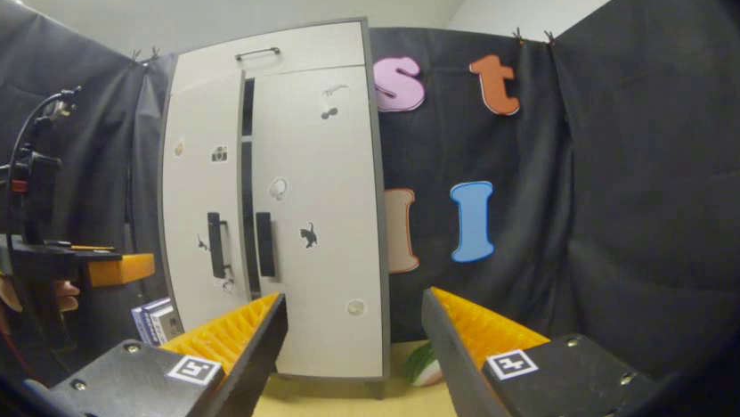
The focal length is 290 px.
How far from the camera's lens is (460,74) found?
936 millimetres

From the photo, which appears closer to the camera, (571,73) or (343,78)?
(343,78)

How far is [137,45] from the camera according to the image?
1694 millimetres

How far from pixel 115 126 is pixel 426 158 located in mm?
1170

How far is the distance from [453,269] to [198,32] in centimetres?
302.7

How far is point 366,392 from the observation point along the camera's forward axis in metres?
0.69

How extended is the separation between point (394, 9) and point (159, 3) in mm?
2202

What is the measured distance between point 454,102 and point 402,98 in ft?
0.65

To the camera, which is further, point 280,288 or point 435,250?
point 435,250

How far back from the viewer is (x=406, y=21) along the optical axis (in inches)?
91.17

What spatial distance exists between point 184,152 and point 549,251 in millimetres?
1270

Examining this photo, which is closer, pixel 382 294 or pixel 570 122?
pixel 382 294

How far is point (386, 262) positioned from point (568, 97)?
42.79 inches

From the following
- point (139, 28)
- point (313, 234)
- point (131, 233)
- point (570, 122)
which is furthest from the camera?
point (139, 28)

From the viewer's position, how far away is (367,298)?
56.3cm

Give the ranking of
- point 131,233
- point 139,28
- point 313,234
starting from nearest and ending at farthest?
point 313,234
point 131,233
point 139,28

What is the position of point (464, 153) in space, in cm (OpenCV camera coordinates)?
(33.4, -21.0, 94.5)

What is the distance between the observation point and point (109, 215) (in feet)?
2.35

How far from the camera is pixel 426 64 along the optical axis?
930mm

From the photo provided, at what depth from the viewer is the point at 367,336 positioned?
56.6 centimetres

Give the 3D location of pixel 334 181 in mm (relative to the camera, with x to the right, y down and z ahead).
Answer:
(-71, -61, 560)

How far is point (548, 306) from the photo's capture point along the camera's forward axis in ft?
3.27

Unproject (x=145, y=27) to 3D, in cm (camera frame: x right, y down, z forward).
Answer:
(-209.1, -184.7, 149.2)
